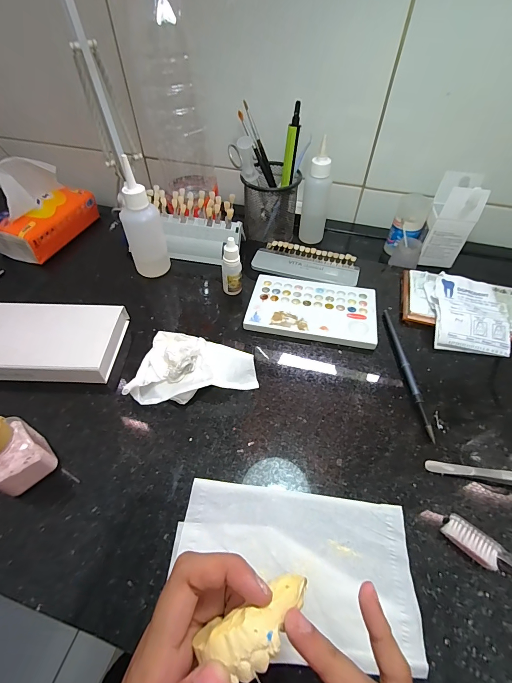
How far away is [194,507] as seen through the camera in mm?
260

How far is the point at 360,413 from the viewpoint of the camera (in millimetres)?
317

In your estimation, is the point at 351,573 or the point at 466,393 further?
the point at 466,393

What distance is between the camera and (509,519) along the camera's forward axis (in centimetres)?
25.9

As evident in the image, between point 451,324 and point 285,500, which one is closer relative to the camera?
point 285,500

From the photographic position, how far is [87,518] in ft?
0.833

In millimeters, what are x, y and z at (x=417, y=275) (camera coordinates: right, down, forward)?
(216, -87, 433)

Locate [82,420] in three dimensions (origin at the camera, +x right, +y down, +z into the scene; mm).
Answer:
(-169, 77, 310)

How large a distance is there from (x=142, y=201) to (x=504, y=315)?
0.448m

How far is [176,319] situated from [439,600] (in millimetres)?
355

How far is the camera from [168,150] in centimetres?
46.7

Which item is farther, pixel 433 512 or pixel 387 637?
pixel 433 512

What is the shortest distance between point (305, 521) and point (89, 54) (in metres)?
0.575

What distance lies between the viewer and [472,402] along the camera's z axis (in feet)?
1.071

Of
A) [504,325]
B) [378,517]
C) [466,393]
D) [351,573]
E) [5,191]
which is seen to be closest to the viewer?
[351,573]

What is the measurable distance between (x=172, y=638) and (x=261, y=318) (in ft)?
0.973

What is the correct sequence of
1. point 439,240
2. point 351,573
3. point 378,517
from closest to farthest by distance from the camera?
1. point 351,573
2. point 378,517
3. point 439,240

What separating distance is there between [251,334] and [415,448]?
20.5cm

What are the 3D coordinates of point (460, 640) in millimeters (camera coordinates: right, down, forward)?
(135, 198, 211)

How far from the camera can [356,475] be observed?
27.9 cm

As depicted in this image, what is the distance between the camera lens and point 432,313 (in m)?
0.389

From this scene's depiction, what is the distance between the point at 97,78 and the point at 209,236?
9.44 inches

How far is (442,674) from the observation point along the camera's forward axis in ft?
0.660
